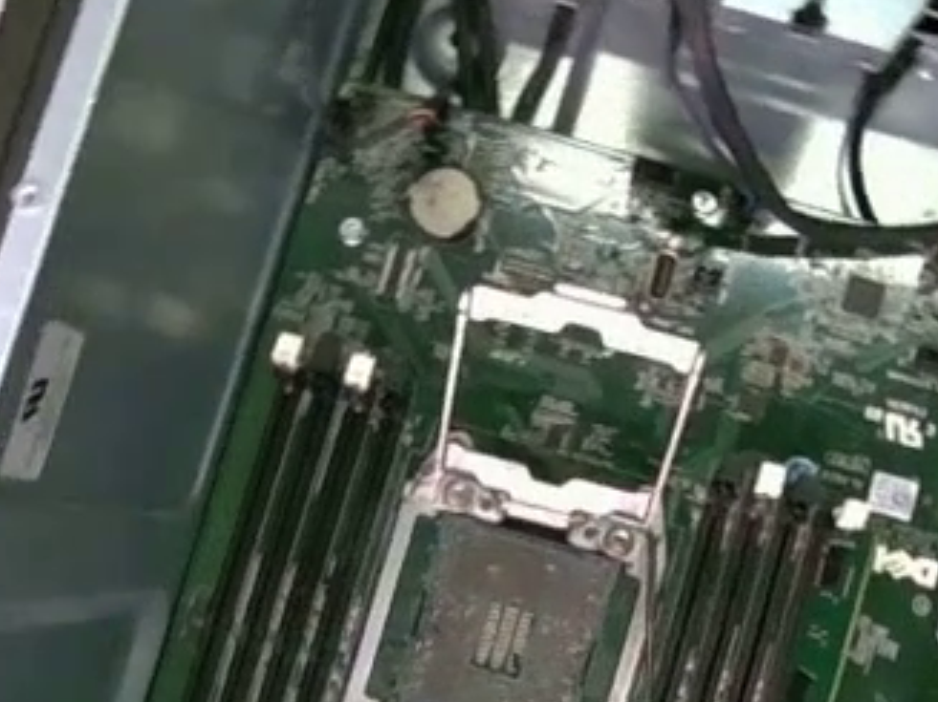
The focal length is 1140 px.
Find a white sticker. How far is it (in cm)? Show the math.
Location: (44, 396)
Endpoints: (17, 479), (66, 326)
Apparent size = sqrt((66 - 17)**2 + (479 - 326)**2) = 161 px
Real size ~ 3.0 cm
Distance from the camera = focal length * real size / apparent size = 1140 * 3.0 / 161 = 21.2 cm
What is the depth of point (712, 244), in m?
0.327
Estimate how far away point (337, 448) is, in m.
0.318
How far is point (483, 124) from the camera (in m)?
0.330
